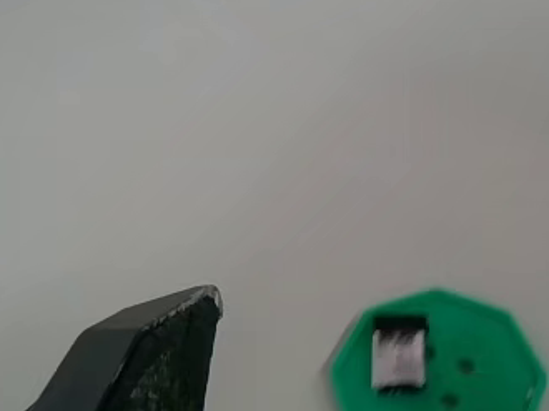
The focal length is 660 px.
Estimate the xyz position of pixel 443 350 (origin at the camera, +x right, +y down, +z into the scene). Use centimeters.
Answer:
(3.9, 3.3, 14.5)

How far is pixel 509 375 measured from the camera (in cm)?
13.7

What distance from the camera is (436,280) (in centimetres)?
16.2

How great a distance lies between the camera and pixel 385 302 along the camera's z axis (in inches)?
6.30

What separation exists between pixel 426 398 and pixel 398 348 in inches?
0.51

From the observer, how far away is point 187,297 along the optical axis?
0.308 ft

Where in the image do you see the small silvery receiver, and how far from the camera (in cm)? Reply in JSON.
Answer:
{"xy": [400, 351], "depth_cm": 14.3}

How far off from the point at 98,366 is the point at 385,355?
0.281ft

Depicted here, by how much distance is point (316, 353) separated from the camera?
0.152 meters

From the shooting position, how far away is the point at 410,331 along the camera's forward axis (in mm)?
146

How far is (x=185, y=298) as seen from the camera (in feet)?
0.305

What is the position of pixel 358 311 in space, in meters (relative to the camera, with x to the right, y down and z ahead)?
(0.021, 0.026, 0.159)

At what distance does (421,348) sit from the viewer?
14.3 centimetres
